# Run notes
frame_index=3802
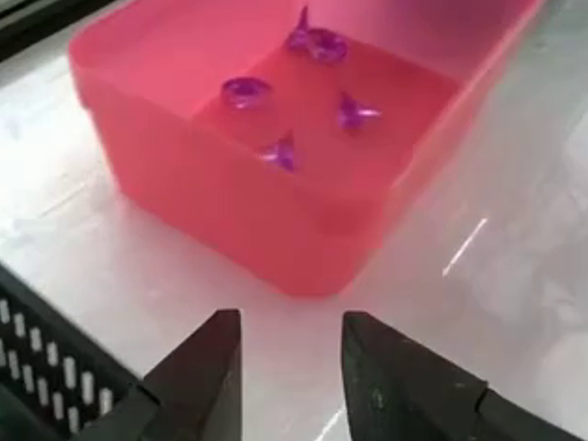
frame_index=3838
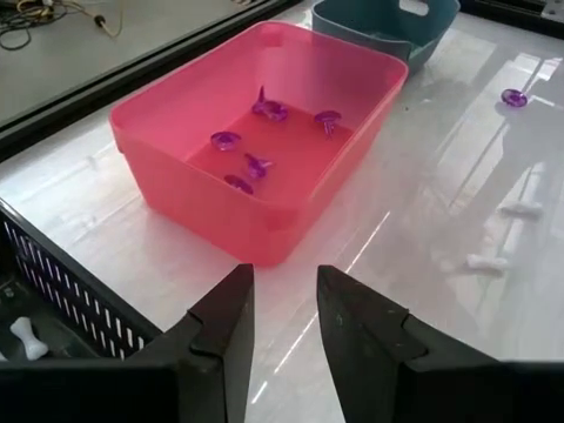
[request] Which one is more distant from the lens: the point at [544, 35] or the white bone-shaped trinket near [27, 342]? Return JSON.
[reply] {"result": "point at [544, 35]"}
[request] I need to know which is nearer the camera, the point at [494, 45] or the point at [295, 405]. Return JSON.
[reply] {"result": "point at [295, 405]"}
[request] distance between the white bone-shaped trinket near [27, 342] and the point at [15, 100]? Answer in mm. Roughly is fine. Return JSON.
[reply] {"result_mm": 2006}
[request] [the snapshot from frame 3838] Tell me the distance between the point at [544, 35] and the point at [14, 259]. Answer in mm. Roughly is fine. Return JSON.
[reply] {"result_mm": 625}
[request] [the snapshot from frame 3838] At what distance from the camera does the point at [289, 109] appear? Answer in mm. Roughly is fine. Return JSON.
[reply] {"result_mm": 340}
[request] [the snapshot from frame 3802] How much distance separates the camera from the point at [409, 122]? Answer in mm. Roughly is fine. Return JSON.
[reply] {"result_mm": 298}
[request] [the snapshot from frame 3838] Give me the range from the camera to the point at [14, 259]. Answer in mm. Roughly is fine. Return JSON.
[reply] {"result_mm": 193}
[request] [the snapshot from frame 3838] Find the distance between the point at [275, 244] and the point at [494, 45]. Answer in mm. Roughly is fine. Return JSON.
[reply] {"result_mm": 436}
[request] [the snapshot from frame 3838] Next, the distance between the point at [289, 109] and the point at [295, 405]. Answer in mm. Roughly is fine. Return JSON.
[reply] {"result_mm": 243}
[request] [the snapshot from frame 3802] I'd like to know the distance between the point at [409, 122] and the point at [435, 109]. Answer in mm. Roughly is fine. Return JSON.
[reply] {"result_mm": 18}
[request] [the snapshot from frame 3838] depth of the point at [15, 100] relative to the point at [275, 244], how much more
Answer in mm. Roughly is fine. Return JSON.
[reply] {"result_mm": 1508}
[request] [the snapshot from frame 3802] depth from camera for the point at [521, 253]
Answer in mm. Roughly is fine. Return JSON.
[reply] {"result_mm": 252}
